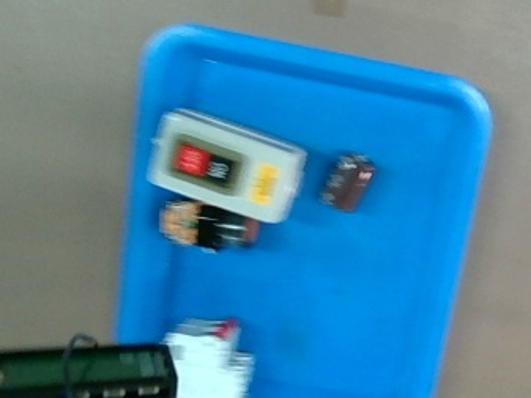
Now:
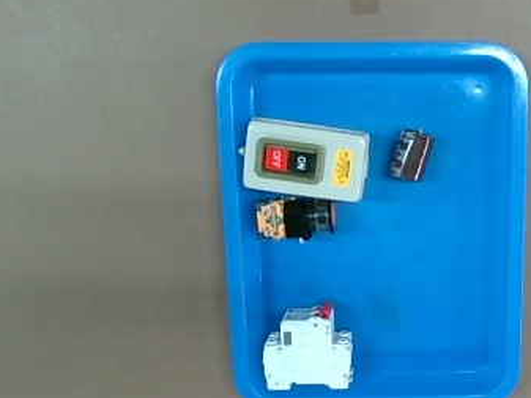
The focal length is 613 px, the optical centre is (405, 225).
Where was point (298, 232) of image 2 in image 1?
[208, 240]
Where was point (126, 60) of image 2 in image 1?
[52, 13]
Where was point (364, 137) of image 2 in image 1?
[298, 154]
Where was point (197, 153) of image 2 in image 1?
[115, 131]
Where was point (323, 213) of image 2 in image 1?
[239, 226]
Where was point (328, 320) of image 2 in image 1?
[225, 340]
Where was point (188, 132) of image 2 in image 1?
[108, 107]
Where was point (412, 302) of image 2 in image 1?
[322, 338]
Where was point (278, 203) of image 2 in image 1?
[193, 205]
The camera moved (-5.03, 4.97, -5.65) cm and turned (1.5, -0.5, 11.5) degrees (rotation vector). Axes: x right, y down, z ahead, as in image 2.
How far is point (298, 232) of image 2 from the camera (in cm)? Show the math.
Match in image 1: (208, 240)
Lens distortion: small
With the camera's turn undone = (208, 240) rotated by (-1.5, 0.5, -11.5) degrees = (222, 294)
Parallax in x = 222 - 298 = -76 px
Pixels from centre = 222 - 405 = -183 px
Depth = (focal length * move right - pixels from centre * move ahead) / parallax = (613 * (-5.03) - (-183) * (-5.65)) / (-76) = (-3083.39 - 1033.95) / (-76) = -4117.34 / (-76) = 54.2 cm
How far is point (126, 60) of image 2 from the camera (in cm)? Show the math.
Match in image 1: (52, 13)
Lens distortion: small
With the camera's turn undone = (52, 13) rotated by (-1.5, 0.5, -11.5) degrees = (28, 105)
Parallax in x = 28 - 126 = -98 px
Pixels from centre = 28 - 405 = -377 px
Depth = (focal length * move right - pixels from centre * move ahead) / parallax = (613 * (-5.03) - (-377) * (-5.65)) / (-98) = (-3083.39 - 2130.05) / (-98) = -5213.44 / (-98) = 53.2 cm
